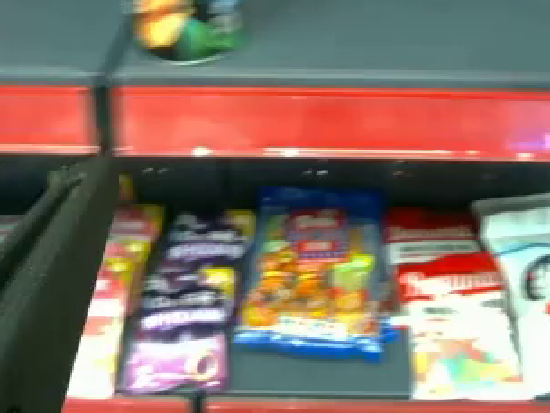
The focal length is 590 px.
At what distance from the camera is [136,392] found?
63.4 cm

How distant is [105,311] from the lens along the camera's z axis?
68.2 cm

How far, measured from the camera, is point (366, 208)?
76.7 centimetres

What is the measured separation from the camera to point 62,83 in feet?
1.160

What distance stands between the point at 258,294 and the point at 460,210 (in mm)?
301

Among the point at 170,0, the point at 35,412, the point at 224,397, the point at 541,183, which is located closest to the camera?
the point at 35,412

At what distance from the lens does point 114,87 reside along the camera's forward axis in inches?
13.61

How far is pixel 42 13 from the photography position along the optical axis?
401mm

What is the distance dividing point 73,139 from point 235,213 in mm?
423

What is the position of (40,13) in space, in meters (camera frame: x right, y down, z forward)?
(-0.156, -0.129, 0.401)

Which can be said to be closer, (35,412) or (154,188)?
(35,412)

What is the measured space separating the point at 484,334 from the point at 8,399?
634 millimetres

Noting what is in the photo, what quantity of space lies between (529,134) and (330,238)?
417mm

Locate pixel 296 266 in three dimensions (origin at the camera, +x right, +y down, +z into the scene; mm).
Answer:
(27, 72, 708)

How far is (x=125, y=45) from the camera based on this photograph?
0.366 meters

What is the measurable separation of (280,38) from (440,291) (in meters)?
0.407

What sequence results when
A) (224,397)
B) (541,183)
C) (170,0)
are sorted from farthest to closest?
1. (541,183)
2. (224,397)
3. (170,0)

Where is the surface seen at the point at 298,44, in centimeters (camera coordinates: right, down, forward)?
(1.5, -9.8, 35.8)

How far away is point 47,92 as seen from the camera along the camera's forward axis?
353 mm

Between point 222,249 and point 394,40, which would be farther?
point 222,249

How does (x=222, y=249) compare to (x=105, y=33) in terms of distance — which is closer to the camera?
(x=105, y=33)

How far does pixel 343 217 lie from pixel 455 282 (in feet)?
0.539

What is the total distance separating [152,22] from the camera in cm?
33.6
